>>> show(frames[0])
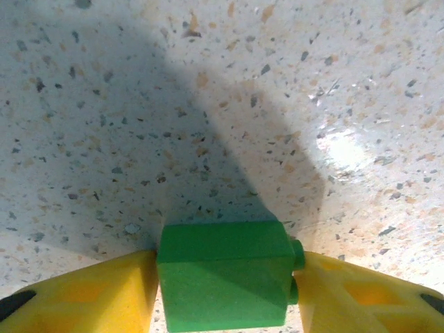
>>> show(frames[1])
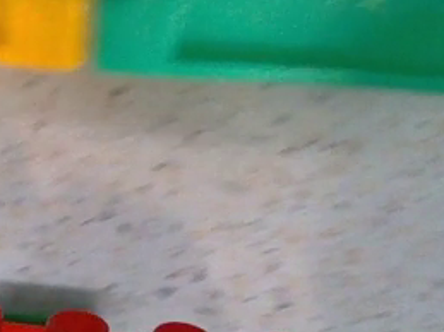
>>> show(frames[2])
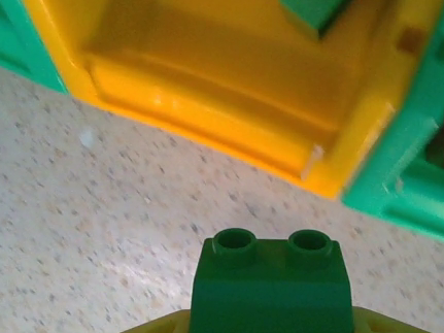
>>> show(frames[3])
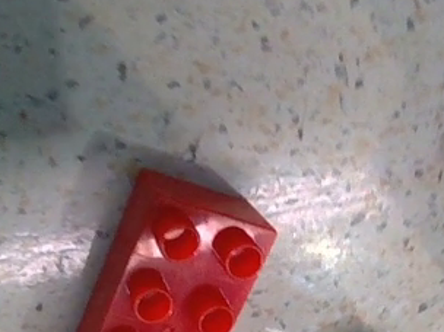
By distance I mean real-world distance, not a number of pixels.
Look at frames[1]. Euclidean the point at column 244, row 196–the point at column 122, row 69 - 6 centimeters
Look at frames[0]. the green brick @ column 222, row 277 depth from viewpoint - 8 centimeters
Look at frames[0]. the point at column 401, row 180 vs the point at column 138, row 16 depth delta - 2 centimeters
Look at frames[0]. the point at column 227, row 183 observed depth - 8 centimeters
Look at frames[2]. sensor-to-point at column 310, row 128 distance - 16 centimeters
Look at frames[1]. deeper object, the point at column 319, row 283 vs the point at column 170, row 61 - the point at column 319, row 283
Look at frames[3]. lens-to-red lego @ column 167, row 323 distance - 13 centimeters
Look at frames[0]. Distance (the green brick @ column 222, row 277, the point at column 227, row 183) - 3 centimeters
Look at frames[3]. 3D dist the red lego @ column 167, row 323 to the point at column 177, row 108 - 5 centimeters
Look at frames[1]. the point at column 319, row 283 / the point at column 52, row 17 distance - 10 centimeters
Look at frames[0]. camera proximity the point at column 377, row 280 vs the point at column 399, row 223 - the point at column 377, row 280
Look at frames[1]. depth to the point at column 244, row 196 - 18 centimeters
